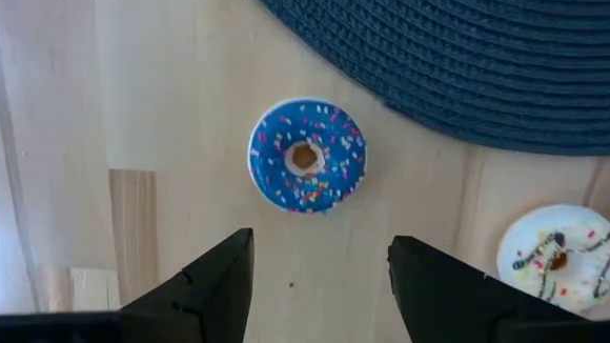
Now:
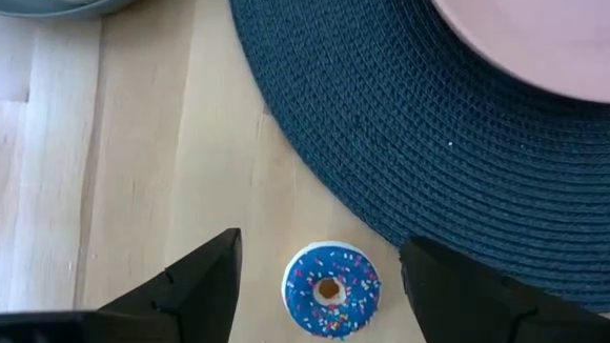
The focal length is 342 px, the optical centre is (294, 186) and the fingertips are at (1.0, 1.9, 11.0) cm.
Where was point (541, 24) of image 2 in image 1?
out of view
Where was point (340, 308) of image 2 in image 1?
[318, 176]
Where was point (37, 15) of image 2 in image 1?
out of view
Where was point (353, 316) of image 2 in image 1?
[335, 182]
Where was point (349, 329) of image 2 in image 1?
[331, 199]
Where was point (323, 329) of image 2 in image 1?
[300, 202]
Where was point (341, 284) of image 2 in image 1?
[317, 147]
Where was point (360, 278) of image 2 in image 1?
[339, 134]
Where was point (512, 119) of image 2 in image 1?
out of view
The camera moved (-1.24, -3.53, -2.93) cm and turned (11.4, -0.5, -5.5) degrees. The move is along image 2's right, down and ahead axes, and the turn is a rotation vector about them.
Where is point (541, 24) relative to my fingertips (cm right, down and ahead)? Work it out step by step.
Same point in image 1: out of view, so can't triangulate
Estimated depth ≈ 16.0 cm
Right of the camera ≈ 11.7 cm
Down from the camera ≈ -7.7 cm
From the fingertips = (right, down, depth) - fingertips = (11.7, -7.7, 16.0) - (1.0, 1.9, 11.0) = (10.7, -9.6, 5.0) cm
If I closed now, would that point be between the fingertips? no
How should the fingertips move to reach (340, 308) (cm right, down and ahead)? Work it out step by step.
Same point in image 1: (318, 176)
Lens distortion: small
With the camera's turn undone = (318, 176) rotated by (-11.4, 0.5, 5.5) degrees = (319, 247)
Shift in y = 247 - 308 = -61 px
Pixels from centre = 247 - 186 = 61 px
Depth = (focal length · move down - pixels from centre · move ahead) / shift = (342 · (-3.53) - 61 · (-2.93)) / (-61) = (-1207.26 - (-178.73)) / (-61) = -1028.53 / (-61) = 16.9 cm
Right of the camera = (x - centre x) · depth / focal length = (340 - 294) · 16.9 / 342 = 2.3 cm
Down from the camera = (y - centre y) · depth / focal length = (308 - 186) · 16.9 / 342 = 6.0 cm
From the fingertips = (right, down, depth) - fingertips = (2.3, 6.0, 16.9) - (1.0, 1.9, 11.0) = (1.3, 4.1, 5.9) cm
If I closed now, would that point be between the fingertips? no
